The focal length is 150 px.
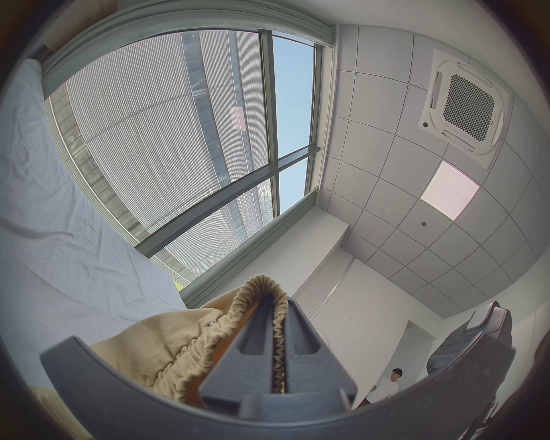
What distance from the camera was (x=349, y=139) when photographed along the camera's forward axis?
1701mm

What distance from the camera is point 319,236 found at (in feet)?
8.060

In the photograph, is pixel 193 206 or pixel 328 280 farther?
pixel 328 280

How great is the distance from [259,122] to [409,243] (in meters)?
2.606

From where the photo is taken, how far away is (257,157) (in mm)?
1591

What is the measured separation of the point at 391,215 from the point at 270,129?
1987 mm

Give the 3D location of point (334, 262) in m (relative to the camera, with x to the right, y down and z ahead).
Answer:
(1.219, 0.860, 2.852)

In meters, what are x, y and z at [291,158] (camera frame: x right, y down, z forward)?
(0.225, -0.829, 1.882)

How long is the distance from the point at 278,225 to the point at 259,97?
5.430 feet

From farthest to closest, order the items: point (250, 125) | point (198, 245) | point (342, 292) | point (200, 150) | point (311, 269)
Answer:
1. point (342, 292)
2. point (311, 269)
3. point (198, 245)
4. point (250, 125)
5. point (200, 150)

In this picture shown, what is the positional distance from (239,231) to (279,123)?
1406 mm

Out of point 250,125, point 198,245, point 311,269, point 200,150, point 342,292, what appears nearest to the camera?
point 200,150

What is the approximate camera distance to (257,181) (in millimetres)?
1583

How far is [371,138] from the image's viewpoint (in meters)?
1.472

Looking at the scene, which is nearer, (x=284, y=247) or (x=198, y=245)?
(x=198, y=245)

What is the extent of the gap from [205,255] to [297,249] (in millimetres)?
1347

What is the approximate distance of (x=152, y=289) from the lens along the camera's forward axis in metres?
0.735

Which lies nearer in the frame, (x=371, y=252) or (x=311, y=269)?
(x=311, y=269)

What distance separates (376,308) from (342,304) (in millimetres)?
700

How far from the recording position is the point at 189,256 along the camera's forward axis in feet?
4.663

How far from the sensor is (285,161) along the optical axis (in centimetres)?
181.0

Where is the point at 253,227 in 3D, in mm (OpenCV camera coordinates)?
(-296, 94, 2060)

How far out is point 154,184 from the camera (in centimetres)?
92.3
